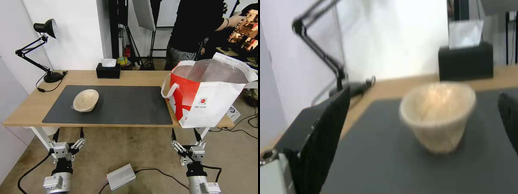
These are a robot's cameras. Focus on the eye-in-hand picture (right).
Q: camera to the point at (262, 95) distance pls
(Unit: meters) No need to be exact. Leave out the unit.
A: 1.02
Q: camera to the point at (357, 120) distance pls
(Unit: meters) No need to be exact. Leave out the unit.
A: 0.58
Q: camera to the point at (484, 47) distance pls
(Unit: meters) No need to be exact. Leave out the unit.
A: 0.67
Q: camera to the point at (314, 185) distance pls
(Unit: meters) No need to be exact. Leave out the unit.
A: 0.09
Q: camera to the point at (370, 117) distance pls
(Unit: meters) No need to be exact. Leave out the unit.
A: 0.58
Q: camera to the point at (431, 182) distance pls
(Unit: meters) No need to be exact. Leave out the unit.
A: 0.31
